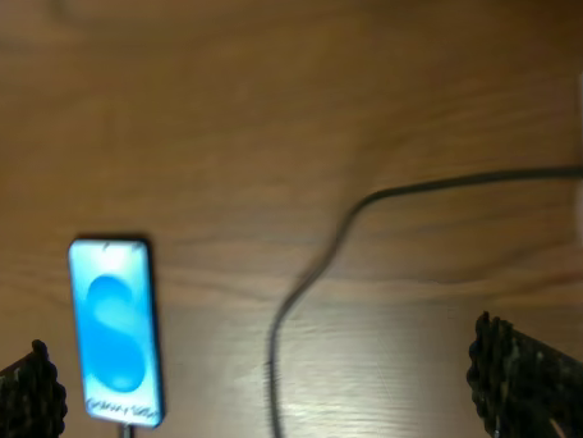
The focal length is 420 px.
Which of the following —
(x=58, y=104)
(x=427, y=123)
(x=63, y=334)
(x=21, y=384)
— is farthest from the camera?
(x=63, y=334)

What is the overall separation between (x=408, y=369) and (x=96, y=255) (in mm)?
250

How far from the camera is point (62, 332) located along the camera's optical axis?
0.348 meters

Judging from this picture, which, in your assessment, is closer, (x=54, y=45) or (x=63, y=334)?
(x=54, y=45)

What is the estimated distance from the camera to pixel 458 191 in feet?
0.895

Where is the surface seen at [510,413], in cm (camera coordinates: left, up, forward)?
(-3.8, -3.4, 7.5)

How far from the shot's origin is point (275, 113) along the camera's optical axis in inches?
11.27

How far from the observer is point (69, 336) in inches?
13.65

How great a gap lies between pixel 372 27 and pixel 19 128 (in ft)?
0.945

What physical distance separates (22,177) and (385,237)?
0.300 meters

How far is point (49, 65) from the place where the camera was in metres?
0.313

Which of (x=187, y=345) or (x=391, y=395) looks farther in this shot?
(x=187, y=345)

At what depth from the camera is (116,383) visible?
0.335 meters

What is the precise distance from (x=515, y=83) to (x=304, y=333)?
0.210 meters

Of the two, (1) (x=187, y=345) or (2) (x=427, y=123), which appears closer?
(2) (x=427, y=123)

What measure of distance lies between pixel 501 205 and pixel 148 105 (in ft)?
0.822

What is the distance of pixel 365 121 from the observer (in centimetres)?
27.6

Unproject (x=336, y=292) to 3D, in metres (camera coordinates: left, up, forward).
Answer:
(-0.031, -0.052, 0.297)

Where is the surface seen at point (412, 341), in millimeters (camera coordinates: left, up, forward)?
(-82, -84, 292)

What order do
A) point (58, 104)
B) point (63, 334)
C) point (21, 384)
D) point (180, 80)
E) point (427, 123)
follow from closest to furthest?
point (21, 384), point (427, 123), point (180, 80), point (58, 104), point (63, 334)

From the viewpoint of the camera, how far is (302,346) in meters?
0.307

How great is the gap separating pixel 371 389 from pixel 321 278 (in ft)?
0.289

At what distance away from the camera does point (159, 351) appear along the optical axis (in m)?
0.329
